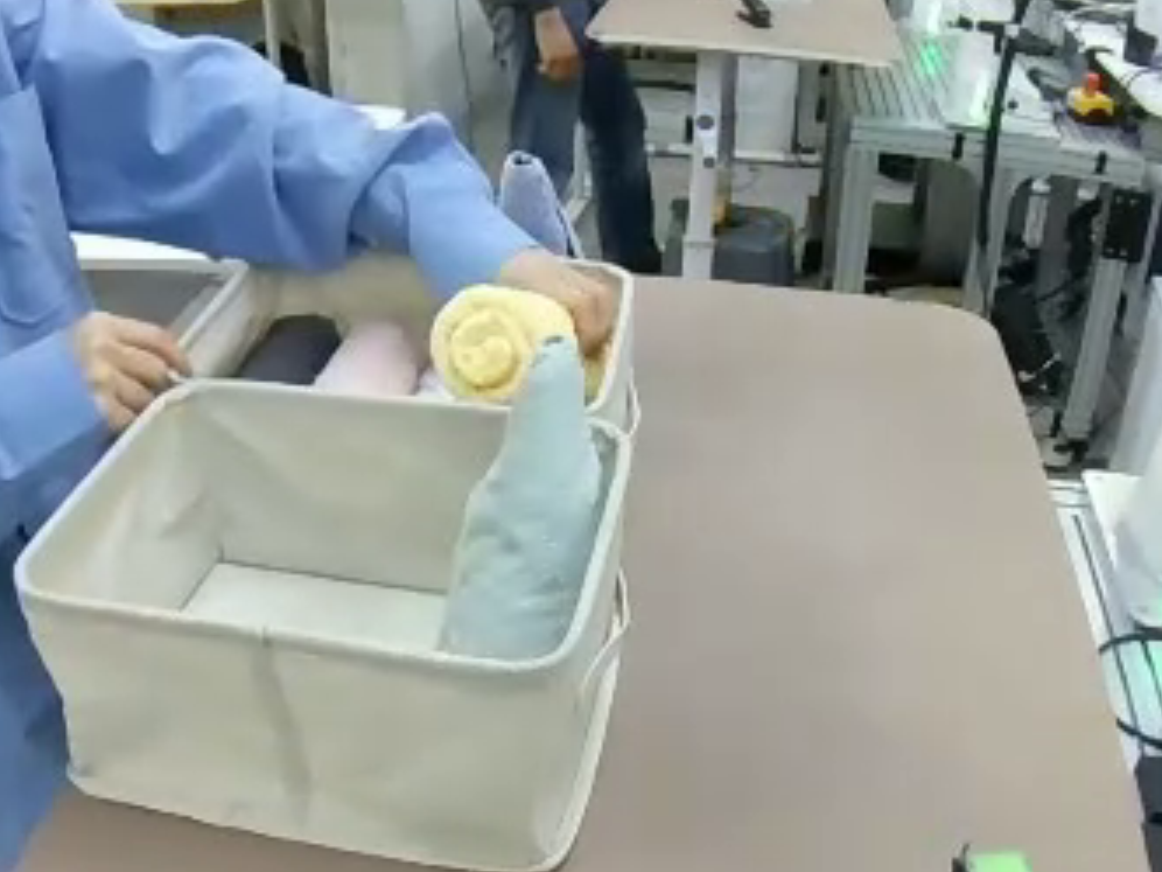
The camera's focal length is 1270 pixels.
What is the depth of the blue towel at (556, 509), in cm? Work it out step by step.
True size ≈ 6.5 cm
Edges: (479, 490), (601, 520)
Size in the image = √((601 - 479)² + (520 - 490)²) = 126 px
Depth = focal length × true size / size in the image = 1270 × 6.5 / 126 = 65.5 cm
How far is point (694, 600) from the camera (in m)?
0.795
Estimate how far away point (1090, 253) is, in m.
2.541
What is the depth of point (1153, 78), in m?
2.100
